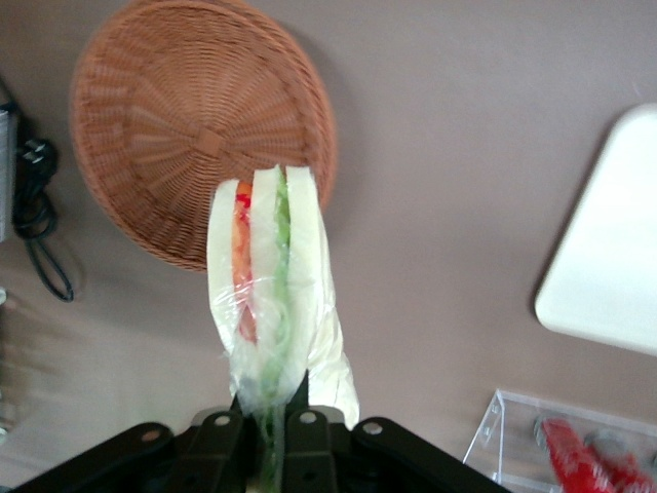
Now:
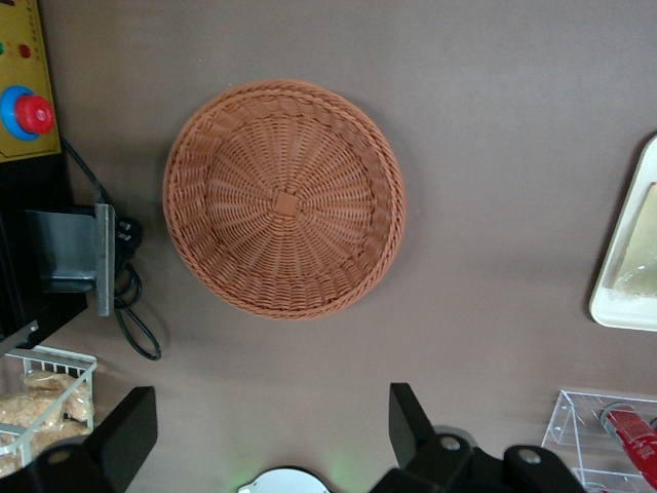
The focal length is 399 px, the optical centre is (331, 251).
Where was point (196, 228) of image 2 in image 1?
[109, 158]
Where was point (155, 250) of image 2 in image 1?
[72, 180]
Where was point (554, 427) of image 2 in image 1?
[483, 430]
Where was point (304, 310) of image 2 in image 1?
hidden
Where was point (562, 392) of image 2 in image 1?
[496, 395]
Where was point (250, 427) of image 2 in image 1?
[165, 388]
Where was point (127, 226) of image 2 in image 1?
[39, 148]
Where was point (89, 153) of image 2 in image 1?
[0, 58]
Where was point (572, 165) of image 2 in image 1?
[531, 140]
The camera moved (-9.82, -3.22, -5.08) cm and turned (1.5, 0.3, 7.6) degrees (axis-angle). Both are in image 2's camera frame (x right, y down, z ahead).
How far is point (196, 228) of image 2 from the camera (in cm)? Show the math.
Match in image 1: (109, 158)
Lens distortion: small
Without the rotation = (109, 158) rotated by (-1.5, -0.3, -7.6) degrees = (98, 199)
Disparity in x = 98 - 196 = -98 px
Pixels from centre = 98 - 331 = -233 px
Depth = (focal length * move right - pixels from centre * move ahead) / disparity = (399 * (-9.82) - (-233) * (-5.08)) / (-98) = (-3918.18 - 1183.64) / (-98) = -5101.82 / (-98) = 52.1 cm
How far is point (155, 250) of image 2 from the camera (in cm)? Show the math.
Match in image 1: (72, 180)
Lens distortion: small
Without the rotation = (72, 180) rotated by (-1.5, -0.3, -7.6) degrees = (63, 225)
Disparity in x = 63 - 155 = -92 px
Pixels from centre = 63 - 331 = -268 px
Depth = (focal length * move right - pixels from centre * move ahead) / disparity = (399 * (-9.82) - (-268) * (-5.08)) / (-92) = (-3918.18 - 1361.44) / (-92) = -5279.62 / (-92) = 57.4 cm
